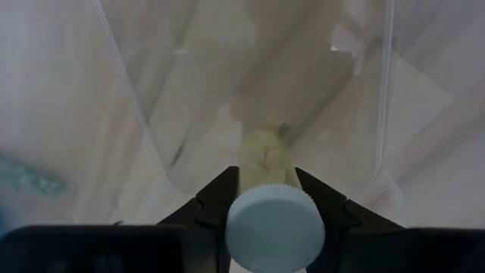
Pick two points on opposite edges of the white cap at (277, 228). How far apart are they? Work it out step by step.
Physical size ≈ 2.5 cm
Edges: (226, 228), (323, 228)
Apparent size = 323 − 226 = 97 px
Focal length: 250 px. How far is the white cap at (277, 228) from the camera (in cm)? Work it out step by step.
Distance from the camera = focal length × physical size / apparent size = 250 × 2.5 / 97 = 6.4 cm
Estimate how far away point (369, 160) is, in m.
0.122
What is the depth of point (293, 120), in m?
0.117
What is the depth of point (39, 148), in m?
0.150
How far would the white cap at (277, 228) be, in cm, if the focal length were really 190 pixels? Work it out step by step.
Distance from the camera = focal length × physical size / apparent size = 190 × 2.5 / 97 = 4.9 cm
